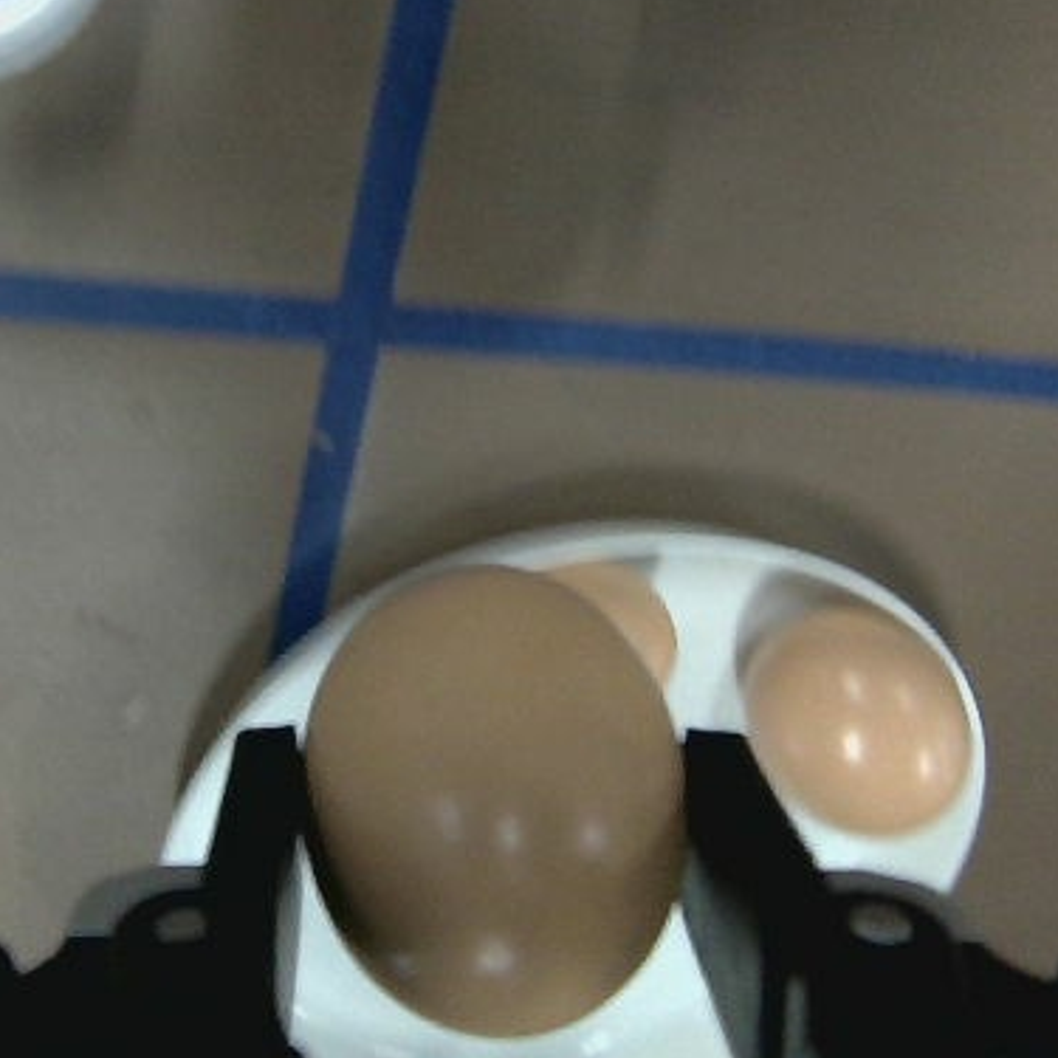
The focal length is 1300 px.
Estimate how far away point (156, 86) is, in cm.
21.8
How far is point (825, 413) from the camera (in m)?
0.263
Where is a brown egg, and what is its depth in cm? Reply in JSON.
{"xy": [495, 751], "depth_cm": 12.9}
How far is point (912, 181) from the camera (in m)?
0.243
